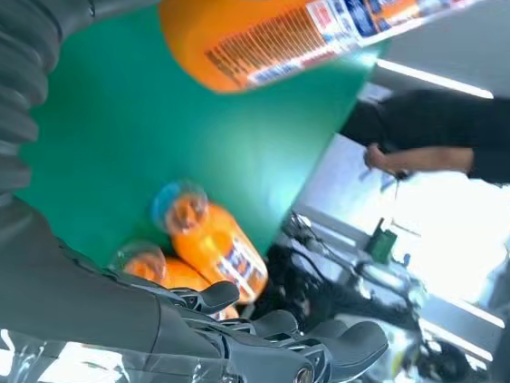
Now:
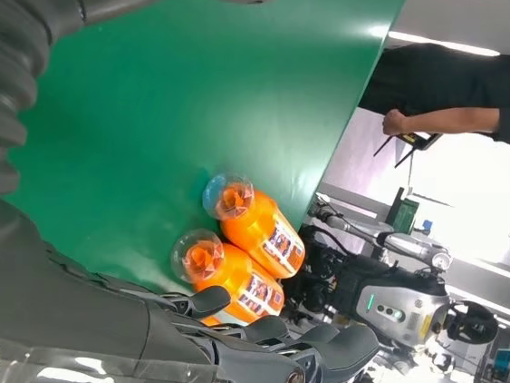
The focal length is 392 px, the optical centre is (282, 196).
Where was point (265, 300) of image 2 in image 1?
hidden
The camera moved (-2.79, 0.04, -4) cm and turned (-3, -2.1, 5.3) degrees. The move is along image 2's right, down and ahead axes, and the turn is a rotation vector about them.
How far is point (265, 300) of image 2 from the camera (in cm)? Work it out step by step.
In image 1: hidden, so can't triangulate
Depth ≈ 53.9 cm
